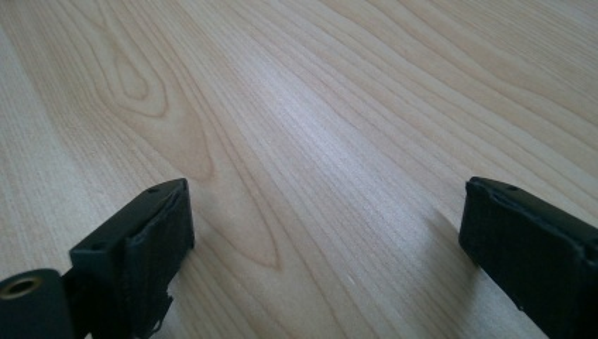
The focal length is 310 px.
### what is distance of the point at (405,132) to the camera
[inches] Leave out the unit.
4.8

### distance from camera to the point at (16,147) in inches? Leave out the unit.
4.6

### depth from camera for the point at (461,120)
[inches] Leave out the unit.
4.9

